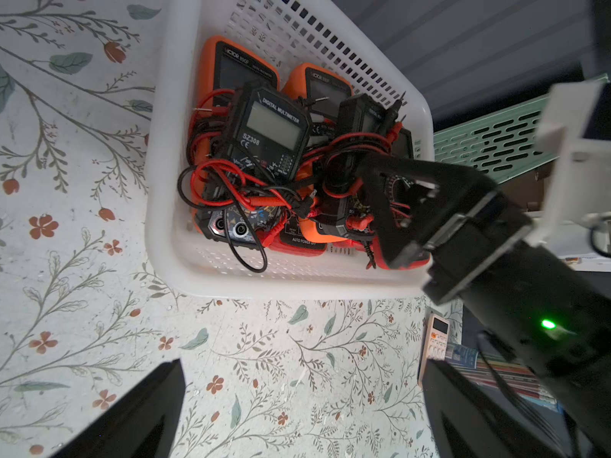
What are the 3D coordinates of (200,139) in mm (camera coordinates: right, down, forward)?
(-92, -73, 221)

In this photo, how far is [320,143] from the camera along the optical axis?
9.86 inches

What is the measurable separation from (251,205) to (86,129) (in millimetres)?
154

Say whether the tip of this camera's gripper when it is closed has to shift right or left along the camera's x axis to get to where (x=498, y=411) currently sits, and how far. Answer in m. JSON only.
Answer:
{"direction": "right", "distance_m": 0.053}

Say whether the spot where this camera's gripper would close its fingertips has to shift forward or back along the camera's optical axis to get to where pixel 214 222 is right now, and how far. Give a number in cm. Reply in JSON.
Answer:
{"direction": "forward", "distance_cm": 10.2}

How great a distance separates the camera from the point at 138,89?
0.232m

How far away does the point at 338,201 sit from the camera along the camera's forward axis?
8.84 inches

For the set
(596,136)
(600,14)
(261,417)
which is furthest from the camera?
(600,14)

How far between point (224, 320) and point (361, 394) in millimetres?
270

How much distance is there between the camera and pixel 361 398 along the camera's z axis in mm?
408

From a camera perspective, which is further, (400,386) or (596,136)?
(400,386)

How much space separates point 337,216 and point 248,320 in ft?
0.513

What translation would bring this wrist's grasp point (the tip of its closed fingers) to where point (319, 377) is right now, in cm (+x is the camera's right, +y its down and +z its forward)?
(2.1, 14.1, 25.9)

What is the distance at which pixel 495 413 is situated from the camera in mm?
68

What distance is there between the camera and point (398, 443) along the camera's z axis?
46.4 cm

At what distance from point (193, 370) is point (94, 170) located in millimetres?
191

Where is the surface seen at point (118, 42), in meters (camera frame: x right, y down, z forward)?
(-0.166, -0.155, 0.224)

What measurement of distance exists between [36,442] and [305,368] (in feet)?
0.829

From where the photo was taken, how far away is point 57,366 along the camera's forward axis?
18.7 centimetres

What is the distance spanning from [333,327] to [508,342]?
0.792ft

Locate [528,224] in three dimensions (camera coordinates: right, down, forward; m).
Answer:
(0.124, -0.003, 0.146)

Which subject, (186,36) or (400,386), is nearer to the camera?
(186,36)

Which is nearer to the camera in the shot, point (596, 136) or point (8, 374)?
point (596, 136)

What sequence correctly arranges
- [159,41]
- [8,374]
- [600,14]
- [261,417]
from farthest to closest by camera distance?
[600,14], [261,417], [159,41], [8,374]

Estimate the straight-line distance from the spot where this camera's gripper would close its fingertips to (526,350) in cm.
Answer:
14.5

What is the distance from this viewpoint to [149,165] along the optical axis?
14.4cm

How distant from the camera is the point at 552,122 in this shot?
0.545 ft
